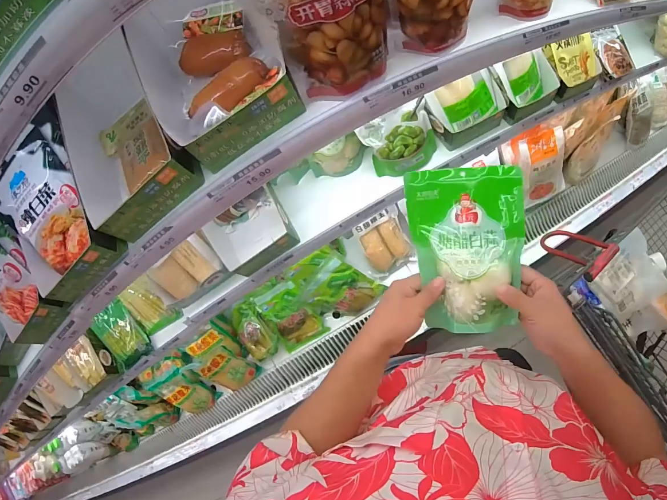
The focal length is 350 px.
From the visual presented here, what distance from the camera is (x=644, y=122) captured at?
82.5 centimetres

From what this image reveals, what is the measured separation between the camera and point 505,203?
39.0 cm

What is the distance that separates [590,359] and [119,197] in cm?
65.2

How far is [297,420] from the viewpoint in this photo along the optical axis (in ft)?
1.265

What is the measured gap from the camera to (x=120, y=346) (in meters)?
0.743

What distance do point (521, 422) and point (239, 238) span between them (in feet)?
2.015

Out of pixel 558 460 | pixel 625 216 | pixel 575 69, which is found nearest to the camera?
pixel 558 460

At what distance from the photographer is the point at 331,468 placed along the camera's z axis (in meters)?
0.236

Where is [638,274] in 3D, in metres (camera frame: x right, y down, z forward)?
(0.826, 0.055, 0.698)

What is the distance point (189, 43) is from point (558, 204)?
3.503 feet

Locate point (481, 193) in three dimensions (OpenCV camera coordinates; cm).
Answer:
(18.1, -7.2, 40.7)

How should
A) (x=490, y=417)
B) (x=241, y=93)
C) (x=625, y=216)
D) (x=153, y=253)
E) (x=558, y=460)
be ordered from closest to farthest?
(x=558, y=460) < (x=490, y=417) < (x=241, y=93) < (x=153, y=253) < (x=625, y=216)

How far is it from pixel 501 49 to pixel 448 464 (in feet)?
1.560

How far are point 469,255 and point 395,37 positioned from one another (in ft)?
0.934

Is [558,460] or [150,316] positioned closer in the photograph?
[558,460]

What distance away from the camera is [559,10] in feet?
1.169

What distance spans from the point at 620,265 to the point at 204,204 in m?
0.978

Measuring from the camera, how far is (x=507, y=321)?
0.406 meters

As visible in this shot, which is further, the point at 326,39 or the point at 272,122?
the point at 272,122

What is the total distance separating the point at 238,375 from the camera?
0.987 m

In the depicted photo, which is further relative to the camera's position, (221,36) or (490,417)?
(221,36)

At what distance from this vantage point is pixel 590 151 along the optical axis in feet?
2.504

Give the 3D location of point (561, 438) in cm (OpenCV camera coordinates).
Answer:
(20.5, 17.5, 24.1)
